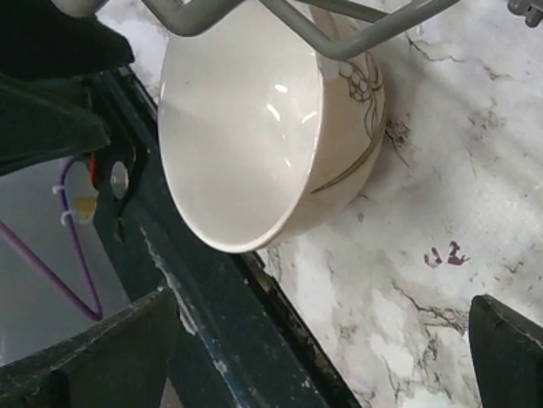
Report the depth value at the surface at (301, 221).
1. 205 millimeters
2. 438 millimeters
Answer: 1
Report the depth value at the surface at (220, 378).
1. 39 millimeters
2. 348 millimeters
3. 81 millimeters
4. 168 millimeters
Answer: 2
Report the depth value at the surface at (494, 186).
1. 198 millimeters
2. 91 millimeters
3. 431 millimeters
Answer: 1
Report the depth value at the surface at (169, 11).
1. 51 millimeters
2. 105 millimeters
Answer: 2
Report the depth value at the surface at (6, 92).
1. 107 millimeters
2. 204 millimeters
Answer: 2
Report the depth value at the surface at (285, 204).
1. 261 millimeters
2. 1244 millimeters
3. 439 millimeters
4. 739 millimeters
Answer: 1
